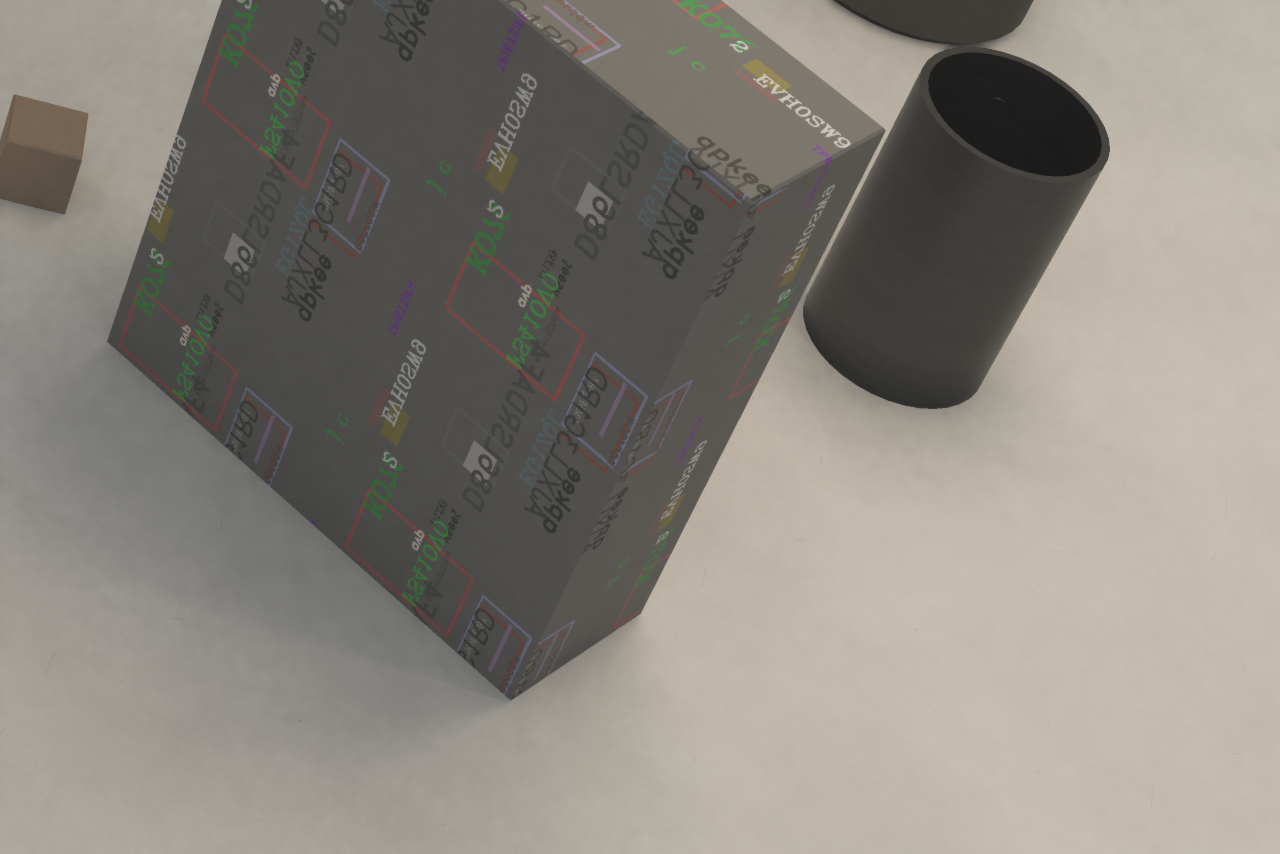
Please give distance of the box at (x=488, y=285) from the block at (x=41, y=153). Answer in centimetres. Digits only.
Answer: 19.9
How far apart, point to point, are the mug at (x=954, y=226) and the spot at pixel (x=675, y=305) (centimetres)? Digits only.
Answer: 23.7
Could you tell me how far apart the spot at pixel (x=51, y=204) and the spot at pixel (x=905, y=129) really are (centimetres)? Digits only.
Answer: 27.9
Does the camera see the spot at pixel (x=905, y=129) from a shorter distance than the box at (x=488, y=285)? Reply YES or NO.
Answer: NO
In this picture, how far from the camera is the block at (x=41, y=153) (centimetres)? Digits only.
Answer: 107.7
